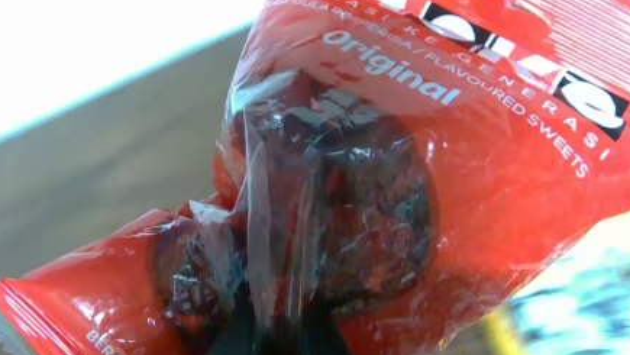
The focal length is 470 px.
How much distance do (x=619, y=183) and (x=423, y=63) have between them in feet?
0.175

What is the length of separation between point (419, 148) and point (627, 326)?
17.3 cm

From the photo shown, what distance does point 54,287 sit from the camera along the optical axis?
0.091 metres

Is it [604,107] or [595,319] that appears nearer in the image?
[604,107]

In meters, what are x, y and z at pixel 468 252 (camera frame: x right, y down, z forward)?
(0.033, 0.016, 0.107)

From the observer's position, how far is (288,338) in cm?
8.5

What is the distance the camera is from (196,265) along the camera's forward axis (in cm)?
9.8

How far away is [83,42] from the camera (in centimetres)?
39.1

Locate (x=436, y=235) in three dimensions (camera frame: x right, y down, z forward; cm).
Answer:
(2.6, 1.2, 10.4)

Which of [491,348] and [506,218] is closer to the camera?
[506,218]

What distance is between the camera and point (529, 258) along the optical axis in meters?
0.113

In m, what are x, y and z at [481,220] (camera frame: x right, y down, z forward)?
(0.036, 0.009, 0.107)

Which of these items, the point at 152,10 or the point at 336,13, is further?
the point at 152,10

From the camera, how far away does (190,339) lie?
94 mm

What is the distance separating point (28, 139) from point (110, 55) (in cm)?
10.9

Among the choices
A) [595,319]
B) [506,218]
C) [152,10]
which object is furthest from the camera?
[152,10]

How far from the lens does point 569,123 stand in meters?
0.114

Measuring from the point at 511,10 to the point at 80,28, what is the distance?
370mm

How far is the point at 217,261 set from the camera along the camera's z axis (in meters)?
0.098

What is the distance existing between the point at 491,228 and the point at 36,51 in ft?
1.350

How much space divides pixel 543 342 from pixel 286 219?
18.3 cm

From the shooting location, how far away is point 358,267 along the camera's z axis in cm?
9.4

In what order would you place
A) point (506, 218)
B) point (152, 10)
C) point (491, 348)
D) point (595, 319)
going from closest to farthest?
point (506, 218) → point (595, 319) → point (491, 348) → point (152, 10)
